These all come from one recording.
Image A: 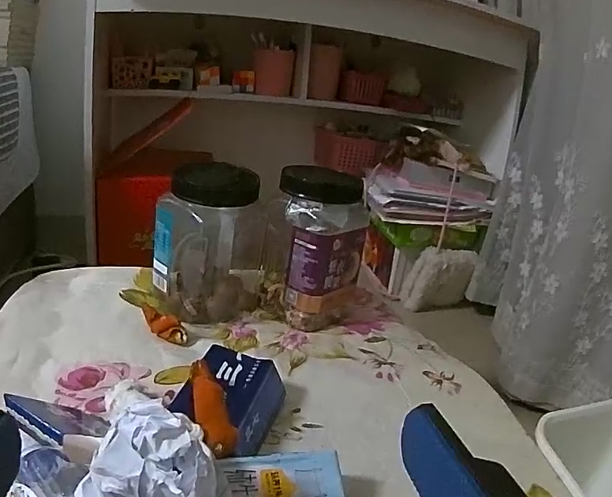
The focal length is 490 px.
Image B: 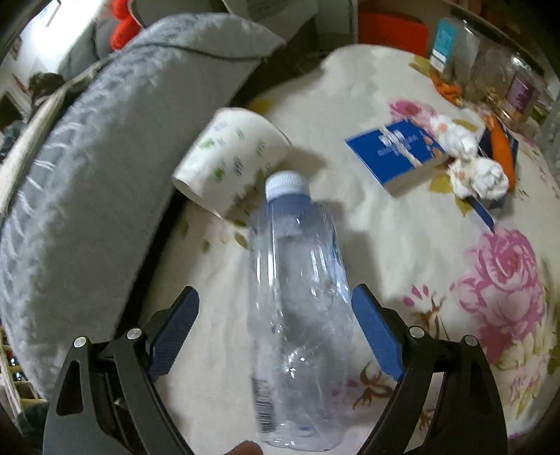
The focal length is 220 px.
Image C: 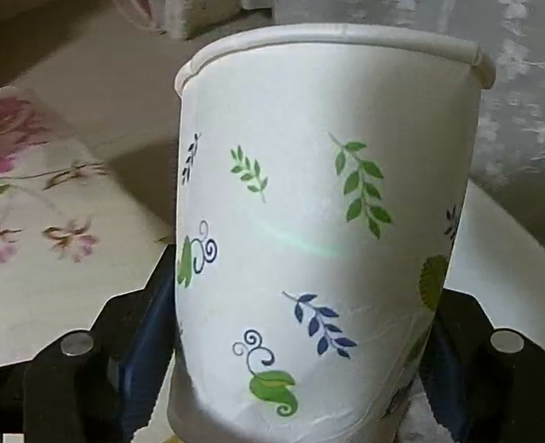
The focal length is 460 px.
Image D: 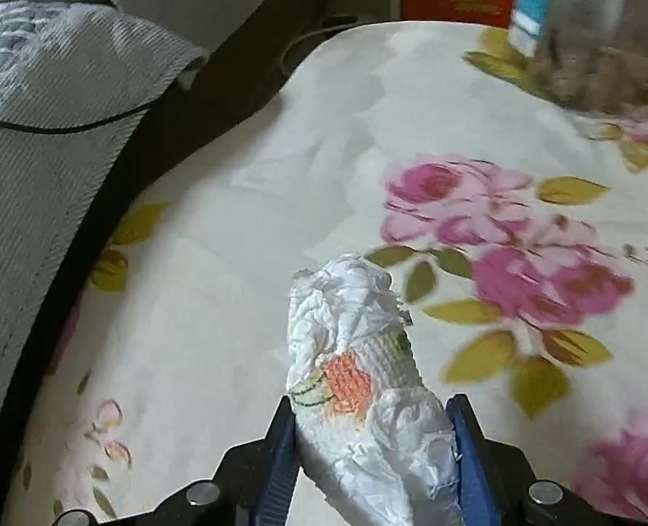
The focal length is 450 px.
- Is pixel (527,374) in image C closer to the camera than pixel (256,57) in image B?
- Yes.
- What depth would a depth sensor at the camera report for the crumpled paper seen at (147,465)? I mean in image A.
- 0.205 m.
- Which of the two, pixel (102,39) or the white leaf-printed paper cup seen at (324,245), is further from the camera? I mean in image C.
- Pixel (102,39).
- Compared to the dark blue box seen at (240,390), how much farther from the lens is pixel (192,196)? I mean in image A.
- 0.090 m.
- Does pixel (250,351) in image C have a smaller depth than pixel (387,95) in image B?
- Yes.
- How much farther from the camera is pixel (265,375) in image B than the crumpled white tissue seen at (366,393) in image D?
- 0.026 m.
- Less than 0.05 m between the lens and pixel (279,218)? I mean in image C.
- No.
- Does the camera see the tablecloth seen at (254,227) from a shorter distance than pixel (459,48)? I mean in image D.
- Yes.
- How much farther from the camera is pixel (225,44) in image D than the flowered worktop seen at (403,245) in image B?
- 0.412 m.
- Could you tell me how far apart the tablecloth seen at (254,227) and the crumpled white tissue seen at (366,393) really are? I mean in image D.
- 0.180 m.
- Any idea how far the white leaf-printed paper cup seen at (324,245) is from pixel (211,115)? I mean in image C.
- 0.031 m.
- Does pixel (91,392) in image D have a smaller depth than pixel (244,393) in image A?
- Yes.
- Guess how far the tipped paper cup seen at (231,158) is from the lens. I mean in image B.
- 0.148 m.
